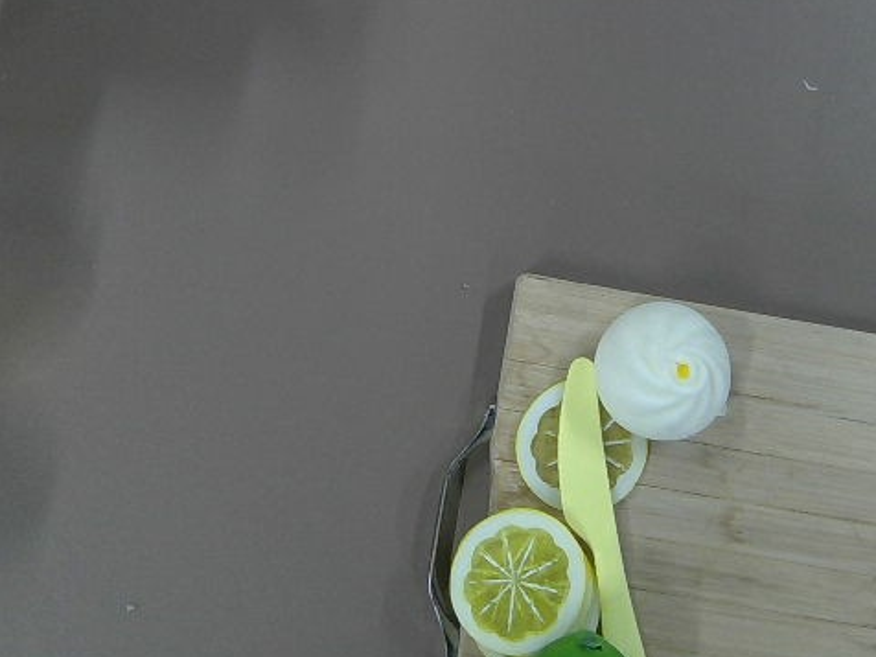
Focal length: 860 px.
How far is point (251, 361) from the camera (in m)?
0.395
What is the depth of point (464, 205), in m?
0.413
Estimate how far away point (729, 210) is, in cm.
42.0
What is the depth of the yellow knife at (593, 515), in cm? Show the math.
Real size ~ 2.1 cm
Edges: (567, 520), (614, 512)
Size in the image = sqrt((614 - 567)**2 + (520 - 512)**2) = 48 px
Depth = focal length * real size / size in the image = 860 * 2.1 / 48 = 37.6 cm
